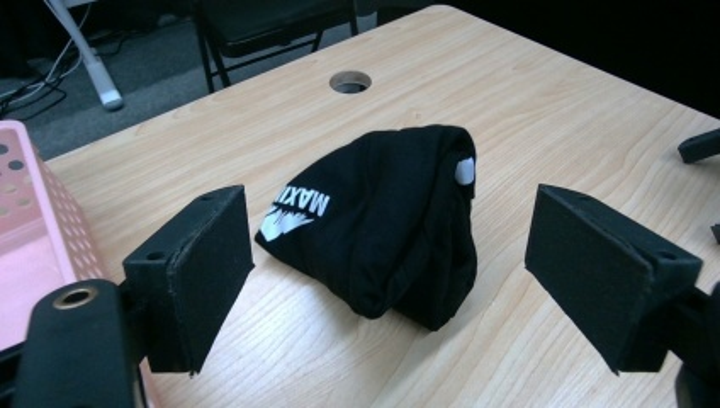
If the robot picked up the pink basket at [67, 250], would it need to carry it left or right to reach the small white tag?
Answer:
right
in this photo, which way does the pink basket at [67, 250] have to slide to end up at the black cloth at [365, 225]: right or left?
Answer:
right
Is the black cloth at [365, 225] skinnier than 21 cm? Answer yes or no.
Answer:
yes
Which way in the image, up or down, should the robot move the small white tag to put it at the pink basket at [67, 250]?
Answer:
down
